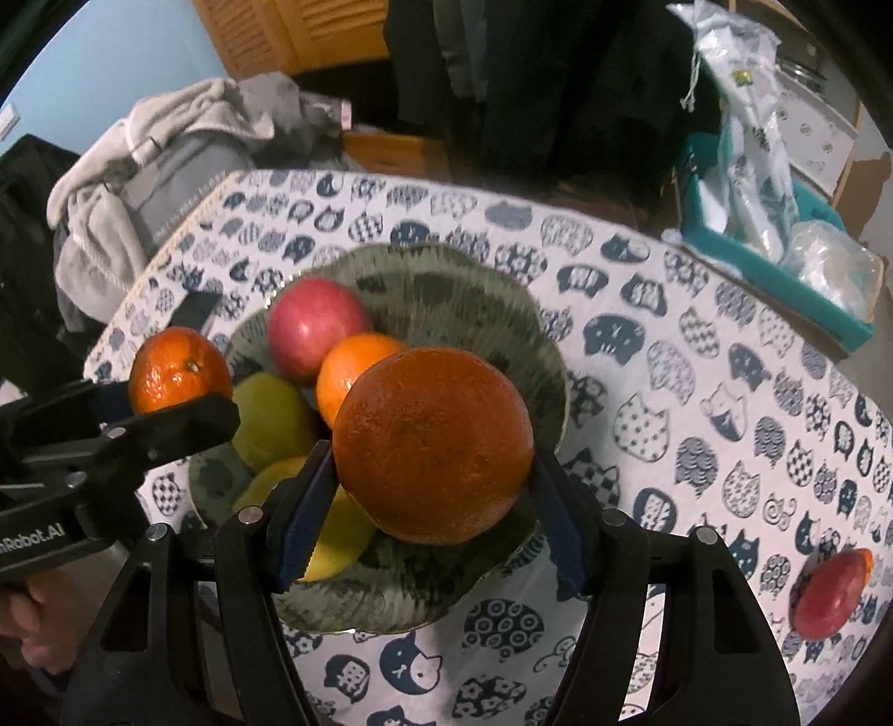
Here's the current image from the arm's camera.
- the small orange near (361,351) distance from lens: 18.2 centimeters.
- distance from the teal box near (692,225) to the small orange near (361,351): 37.5 centimeters.
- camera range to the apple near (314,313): 19.9 centimeters.
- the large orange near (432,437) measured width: 6.0 centimeters.
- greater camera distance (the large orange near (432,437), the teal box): The teal box.
